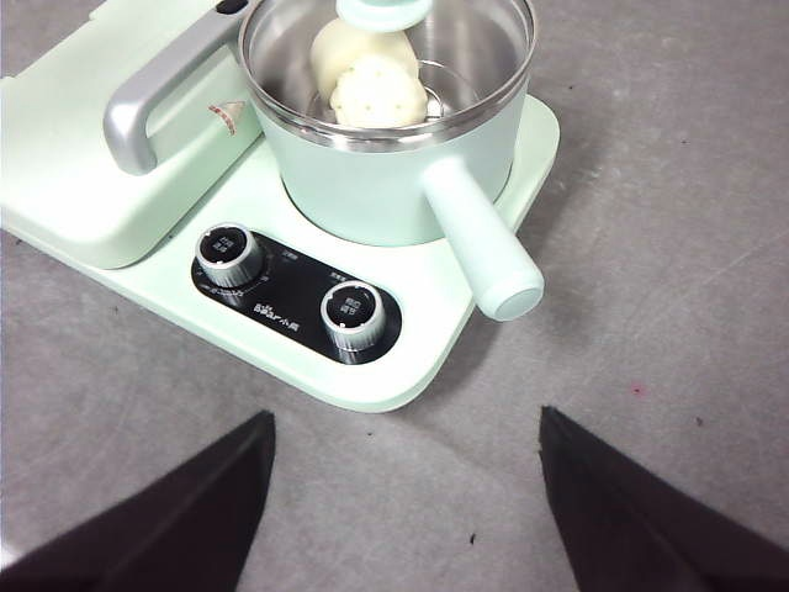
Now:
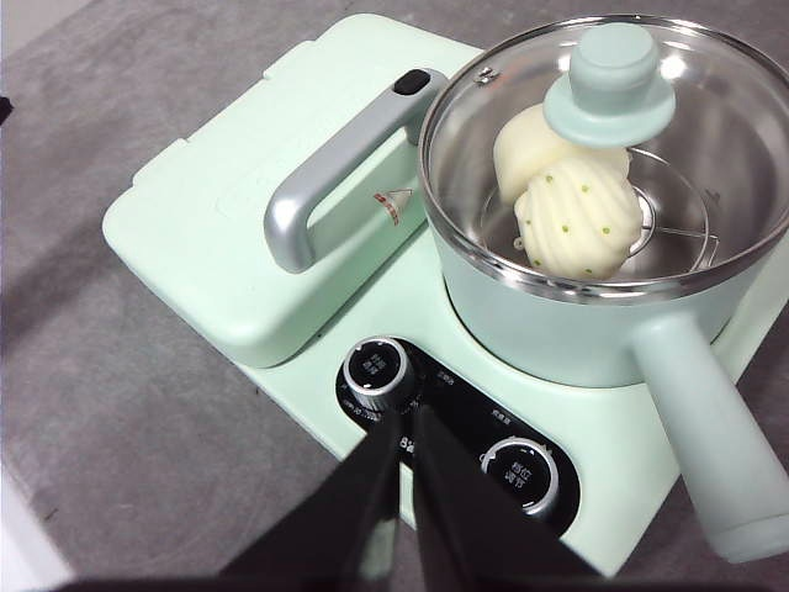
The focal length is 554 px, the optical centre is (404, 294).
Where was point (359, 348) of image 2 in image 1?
[208, 234]
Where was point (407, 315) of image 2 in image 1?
[251, 211]
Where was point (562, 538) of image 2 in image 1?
[390, 351]
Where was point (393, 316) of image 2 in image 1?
[238, 211]
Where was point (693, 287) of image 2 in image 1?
[459, 130]
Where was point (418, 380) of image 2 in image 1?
[266, 259]
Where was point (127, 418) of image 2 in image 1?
out of view
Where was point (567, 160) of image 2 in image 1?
[364, 57]
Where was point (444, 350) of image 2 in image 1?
[287, 235]
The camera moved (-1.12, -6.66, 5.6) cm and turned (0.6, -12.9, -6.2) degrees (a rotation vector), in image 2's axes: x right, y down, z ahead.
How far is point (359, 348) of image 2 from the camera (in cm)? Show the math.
Match in image 1: (208, 234)
Lens distortion: small
Without the rotation = (208, 234) rotated by (-0.6, 12.9, 6.2) degrees = (347, 230)
Disparity in y = 230 - 348 = -118 px
Pixels from centre = 230 - 294 = -64 px
Depth = (focal length * move down - pixels from centre * move ahead) / disparity = (554 * (-6.66) - (-64) * 5.6) / (-118) = (-3689.64 - (-358.4)) / (-118) = -3331.24 / (-118) = 28.2 cm
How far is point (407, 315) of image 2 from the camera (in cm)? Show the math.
Match in image 1: (251, 211)
Lens distortion: small
Without the rotation = (251, 211) rotated by (-0.6, 12.9, 6.2) degrees = (388, 211)
Disparity in y = 211 - 315 = -104 px
Pixels from centre = 211 - 294 = -83 px
Depth = (focal length * move down - pixels from centre * move ahead) / disparity = (554 * (-6.66) - (-83) * 5.6) / (-104) = (-3689.64 - (-464.8)) / (-104) = -3224.84 / (-104) = 31.0 cm
